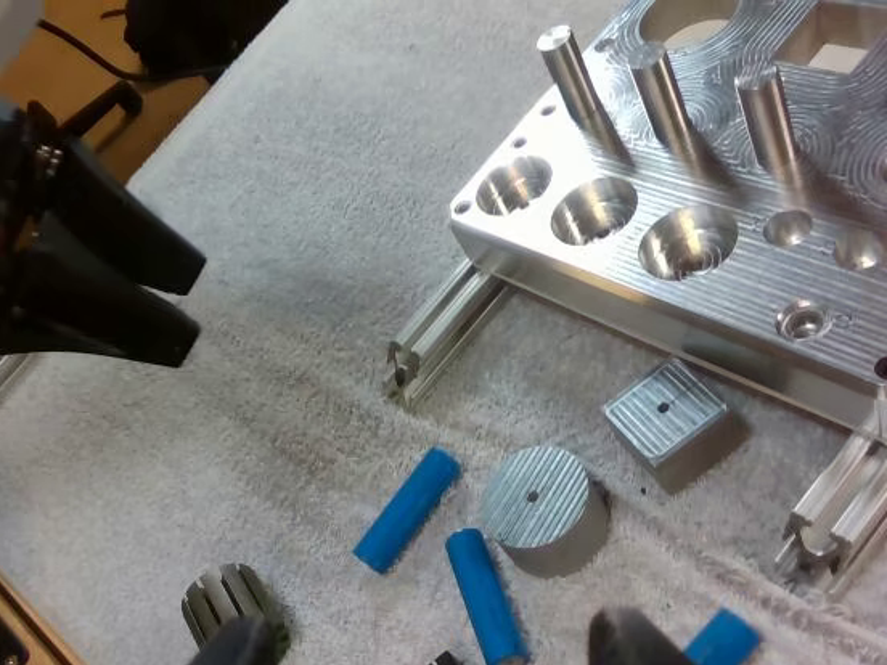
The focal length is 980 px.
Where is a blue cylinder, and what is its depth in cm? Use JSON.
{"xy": [489, 609], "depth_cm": 41.2}
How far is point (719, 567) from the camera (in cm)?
38.9
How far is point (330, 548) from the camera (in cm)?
48.8
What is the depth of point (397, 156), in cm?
64.3
